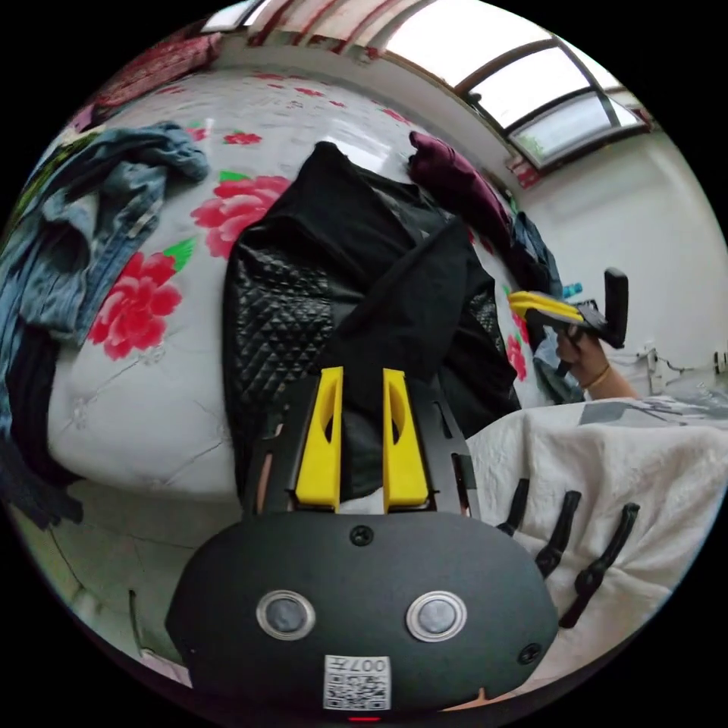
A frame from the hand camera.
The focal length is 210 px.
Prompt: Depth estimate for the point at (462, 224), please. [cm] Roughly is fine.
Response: It's 45cm away.

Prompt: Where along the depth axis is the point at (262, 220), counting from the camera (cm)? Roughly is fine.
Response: Roughly 18cm.

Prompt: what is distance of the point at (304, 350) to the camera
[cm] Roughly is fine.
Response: 20cm.

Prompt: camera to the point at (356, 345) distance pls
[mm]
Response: The camera is 232mm from the point at (356, 345).

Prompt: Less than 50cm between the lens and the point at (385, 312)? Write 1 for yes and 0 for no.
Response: 1

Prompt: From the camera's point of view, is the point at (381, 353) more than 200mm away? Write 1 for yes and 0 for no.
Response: 1

